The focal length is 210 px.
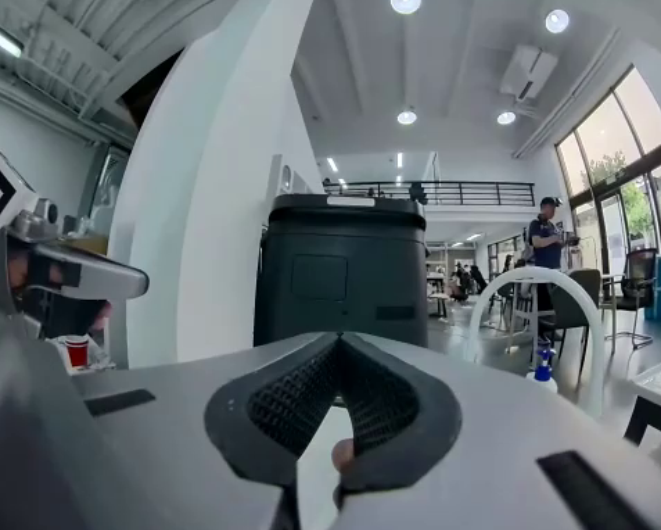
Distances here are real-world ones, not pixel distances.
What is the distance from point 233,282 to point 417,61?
5.53 metres

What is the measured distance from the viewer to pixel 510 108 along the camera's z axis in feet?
11.16

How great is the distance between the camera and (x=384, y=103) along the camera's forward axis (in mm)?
4466

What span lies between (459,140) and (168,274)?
6.95 meters

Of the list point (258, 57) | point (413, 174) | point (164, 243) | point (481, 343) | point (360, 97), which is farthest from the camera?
point (413, 174)

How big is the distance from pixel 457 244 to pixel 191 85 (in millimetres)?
6817

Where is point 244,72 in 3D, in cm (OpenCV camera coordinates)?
(-22.9, -47.6, 37.8)

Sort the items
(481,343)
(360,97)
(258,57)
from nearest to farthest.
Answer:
(258,57), (481,343), (360,97)

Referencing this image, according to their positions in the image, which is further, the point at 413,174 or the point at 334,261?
the point at 413,174

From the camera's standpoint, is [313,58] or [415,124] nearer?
[313,58]

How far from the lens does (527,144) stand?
3.88 m

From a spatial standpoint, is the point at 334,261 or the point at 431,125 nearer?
the point at 334,261

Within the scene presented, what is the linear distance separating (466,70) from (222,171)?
18.794 ft

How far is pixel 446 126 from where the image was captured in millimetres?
4608

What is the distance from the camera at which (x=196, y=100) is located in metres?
0.36

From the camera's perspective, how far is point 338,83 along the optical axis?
13.347 ft

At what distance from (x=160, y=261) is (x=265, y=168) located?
0.37 m

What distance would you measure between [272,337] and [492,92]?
6466 millimetres

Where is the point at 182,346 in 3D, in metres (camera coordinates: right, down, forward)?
(-0.272, 0.157, 0.340)

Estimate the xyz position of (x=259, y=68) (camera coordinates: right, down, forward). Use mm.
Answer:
(-213, -549, 427)

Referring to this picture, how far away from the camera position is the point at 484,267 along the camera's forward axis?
5.38 m

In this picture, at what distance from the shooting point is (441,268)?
5769mm

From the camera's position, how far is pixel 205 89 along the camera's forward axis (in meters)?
0.36
